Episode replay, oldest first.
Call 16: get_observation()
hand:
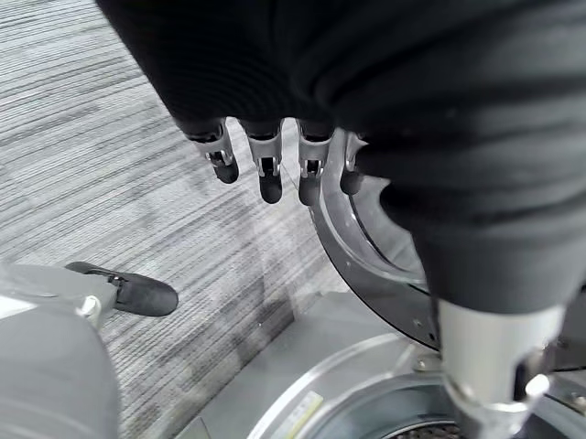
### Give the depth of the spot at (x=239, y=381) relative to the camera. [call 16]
Roughly 0.525 meters from the viewpoint.

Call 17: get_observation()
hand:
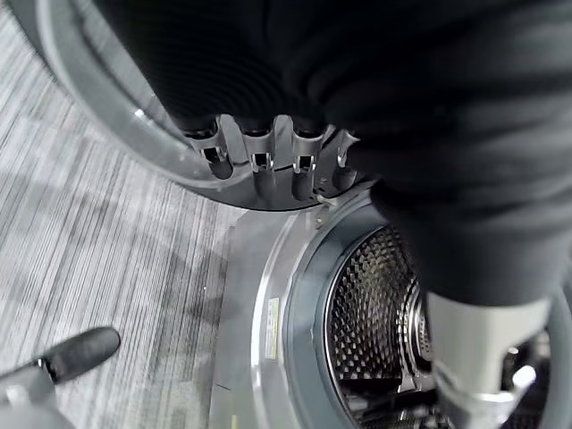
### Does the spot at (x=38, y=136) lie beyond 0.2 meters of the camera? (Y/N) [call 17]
Y

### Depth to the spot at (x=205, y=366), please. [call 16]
0.534 meters, roughly.

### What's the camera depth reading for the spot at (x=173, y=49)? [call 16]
0.064 meters or so.

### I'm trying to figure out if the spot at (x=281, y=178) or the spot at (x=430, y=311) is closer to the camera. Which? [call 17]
Going with the spot at (x=430, y=311).

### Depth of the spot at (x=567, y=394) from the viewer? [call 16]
The camera is 0.258 meters from the spot at (x=567, y=394).

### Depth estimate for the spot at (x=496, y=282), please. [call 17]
Around 0.063 meters.

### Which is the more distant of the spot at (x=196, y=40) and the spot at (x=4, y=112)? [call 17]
the spot at (x=4, y=112)

